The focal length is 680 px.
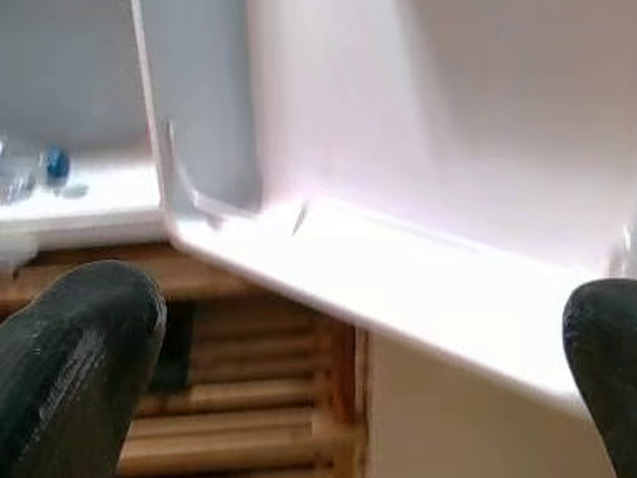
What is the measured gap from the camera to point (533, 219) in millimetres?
317

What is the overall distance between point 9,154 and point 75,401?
0.587 metres

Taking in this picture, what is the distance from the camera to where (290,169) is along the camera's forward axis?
438mm

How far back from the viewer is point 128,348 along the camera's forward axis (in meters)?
0.086

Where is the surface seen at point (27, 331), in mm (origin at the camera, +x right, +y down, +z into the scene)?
(-32, 10, 73)

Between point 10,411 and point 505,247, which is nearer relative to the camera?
point 10,411

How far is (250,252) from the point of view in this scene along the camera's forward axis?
1.359ft

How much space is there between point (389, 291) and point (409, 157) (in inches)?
2.87

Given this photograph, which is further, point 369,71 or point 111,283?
point 369,71

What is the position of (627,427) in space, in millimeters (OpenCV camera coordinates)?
(40, 24, 87)

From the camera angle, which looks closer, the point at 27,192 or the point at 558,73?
the point at 558,73

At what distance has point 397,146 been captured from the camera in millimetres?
365

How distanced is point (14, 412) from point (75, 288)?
0.081 ft

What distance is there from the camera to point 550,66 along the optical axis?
290 mm

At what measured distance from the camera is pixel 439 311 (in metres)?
0.328

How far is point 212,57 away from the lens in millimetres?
431

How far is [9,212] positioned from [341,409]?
1.171 feet

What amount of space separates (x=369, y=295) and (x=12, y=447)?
29.7 cm

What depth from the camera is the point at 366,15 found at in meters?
0.350

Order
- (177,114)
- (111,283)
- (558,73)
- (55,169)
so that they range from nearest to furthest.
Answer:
1. (111,283)
2. (558,73)
3. (177,114)
4. (55,169)

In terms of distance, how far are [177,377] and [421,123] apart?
47.5 cm

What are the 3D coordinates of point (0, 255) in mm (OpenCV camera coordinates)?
(-278, 15, 581)

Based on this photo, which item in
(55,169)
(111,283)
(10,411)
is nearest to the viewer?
(10,411)
